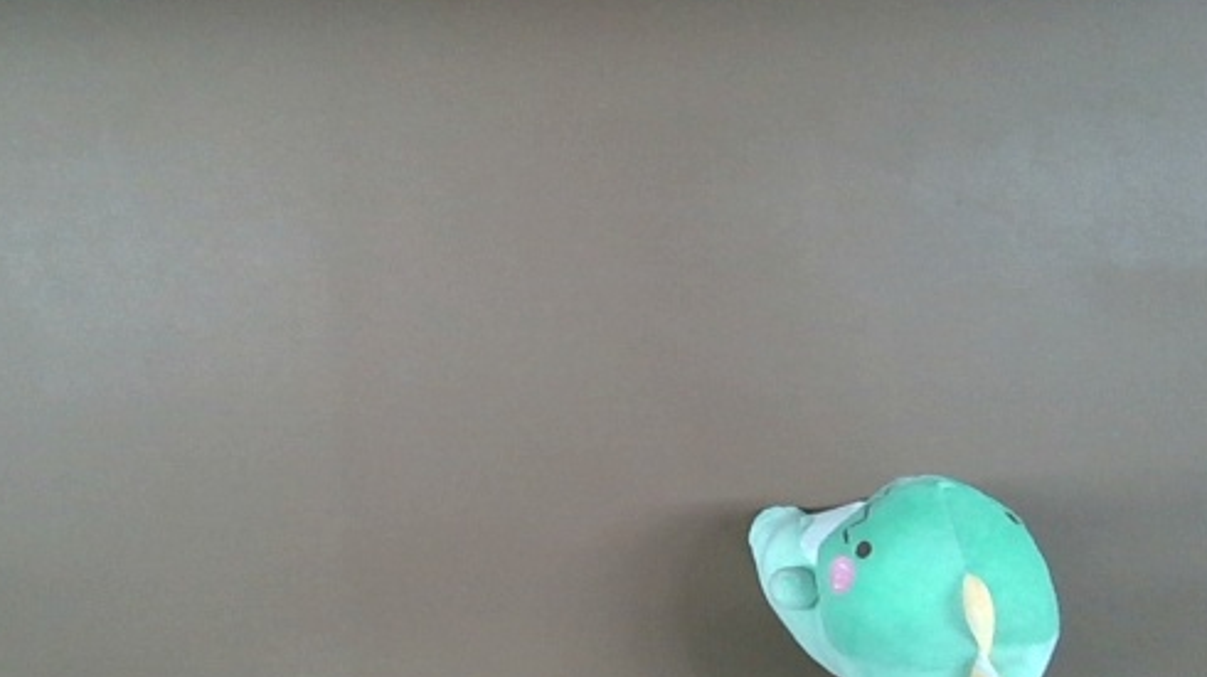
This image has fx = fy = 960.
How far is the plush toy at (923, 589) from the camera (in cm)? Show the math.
True size ≈ 11.1 cm
Edges: (838, 675), (1005, 508)
Size in the image = sqrt((1005 - 838)^2 + (675 - 508)^2) = 236 px
Depth = focal length * true size / size in the image = 960 * 11.1 / 236 = 45.2 cm
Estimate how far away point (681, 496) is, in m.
0.590
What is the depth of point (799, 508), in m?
0.588
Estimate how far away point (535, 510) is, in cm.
59.3
